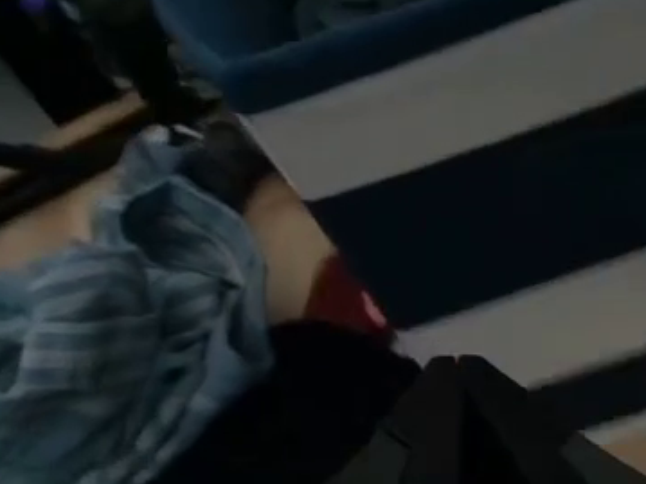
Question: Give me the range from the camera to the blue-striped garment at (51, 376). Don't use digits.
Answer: twenty-six centimetres

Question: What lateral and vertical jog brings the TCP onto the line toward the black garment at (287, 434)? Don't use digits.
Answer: left by seven centimetres; down by thirteen centimetres

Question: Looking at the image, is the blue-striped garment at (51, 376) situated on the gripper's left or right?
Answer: left

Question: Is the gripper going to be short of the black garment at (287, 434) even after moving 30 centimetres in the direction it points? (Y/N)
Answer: N

